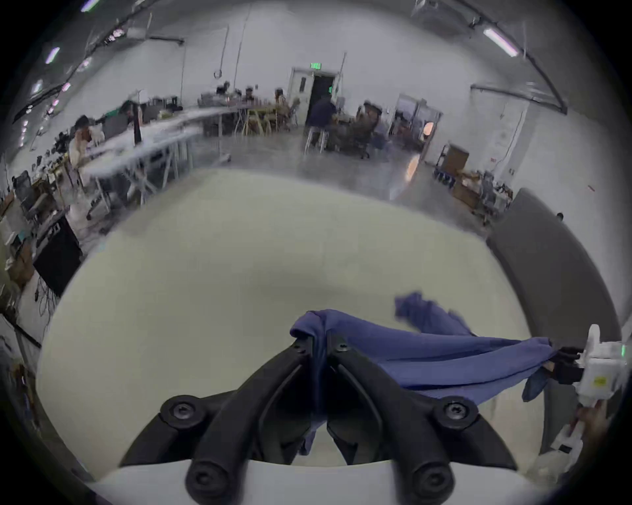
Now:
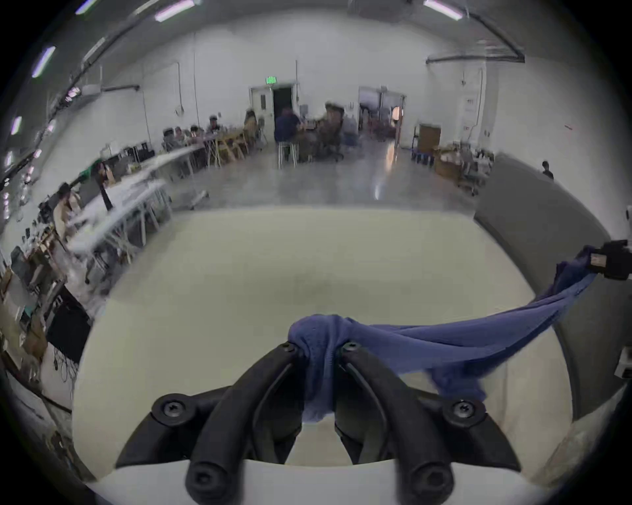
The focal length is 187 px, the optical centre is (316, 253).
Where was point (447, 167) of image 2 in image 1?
[466, 193]
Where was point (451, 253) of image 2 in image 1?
[462, 263]
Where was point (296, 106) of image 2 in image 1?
[334, 96]
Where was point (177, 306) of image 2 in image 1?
[193, 247]
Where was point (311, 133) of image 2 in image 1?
[344, 126]
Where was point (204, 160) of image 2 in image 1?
[232, 127]
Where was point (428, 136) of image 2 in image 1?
[455, 158]
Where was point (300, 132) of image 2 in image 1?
[333, 122]
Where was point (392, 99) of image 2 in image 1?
[428, 114]
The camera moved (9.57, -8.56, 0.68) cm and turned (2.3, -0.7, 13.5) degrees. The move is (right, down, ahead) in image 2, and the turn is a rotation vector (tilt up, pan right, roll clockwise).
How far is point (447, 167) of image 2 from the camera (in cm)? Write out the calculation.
Match in image 1: (466, 193)
Lens distortion: too large to triangulate
Depth ≈ 322.5 cm
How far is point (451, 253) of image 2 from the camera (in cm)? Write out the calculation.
Match in image 1: (462, 263)
Lens distortion: too large to triangulate
Depth ≈ 68.9 cm
